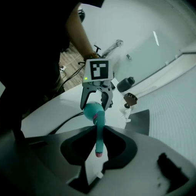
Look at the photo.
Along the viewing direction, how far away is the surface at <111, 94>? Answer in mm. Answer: Somewhere near 238 millimeters.
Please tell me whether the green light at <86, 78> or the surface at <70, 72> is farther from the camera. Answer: My answer is the surface at <70, 72>.
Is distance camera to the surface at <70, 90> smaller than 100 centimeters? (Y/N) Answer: Y
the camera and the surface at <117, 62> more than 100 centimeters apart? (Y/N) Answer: Y
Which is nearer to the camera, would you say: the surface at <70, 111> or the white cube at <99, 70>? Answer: The white cube at <99, 70>, by the look of it.
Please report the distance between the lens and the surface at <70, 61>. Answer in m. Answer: Roughly 1.873 meters.
